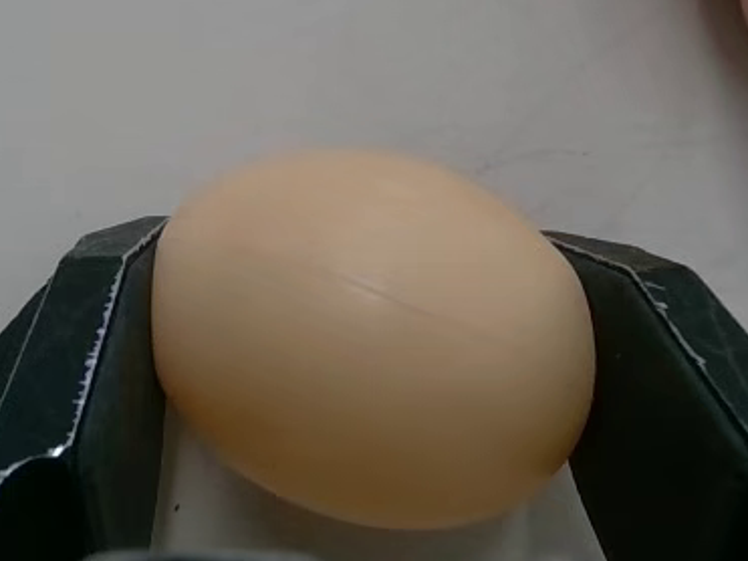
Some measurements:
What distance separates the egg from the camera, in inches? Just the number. 2.8
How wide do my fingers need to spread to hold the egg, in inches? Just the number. 1.7
